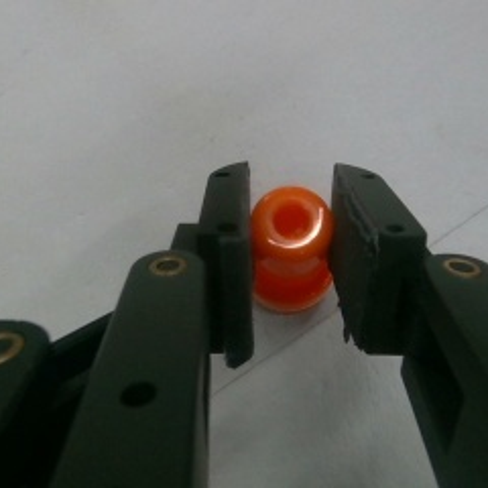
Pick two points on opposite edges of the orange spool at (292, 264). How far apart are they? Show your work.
Physical span ≈ 3.2 cm
Edges: (292, 188), (292, 312)
Span in pixels = 312 - 188 = 124 px
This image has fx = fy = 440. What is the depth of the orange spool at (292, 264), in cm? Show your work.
Distance from the camera = focal length · physical span / span in pixels = 440 · 3.2 / 124 = 11.4 cm
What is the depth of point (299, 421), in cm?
11.3
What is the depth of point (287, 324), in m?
0.122
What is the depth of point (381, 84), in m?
0.148
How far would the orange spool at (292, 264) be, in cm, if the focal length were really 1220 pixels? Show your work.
Distance from the camera = focal length · physical span / span in pixels = 1220 · 3.2 / 124 = 31.5 cm
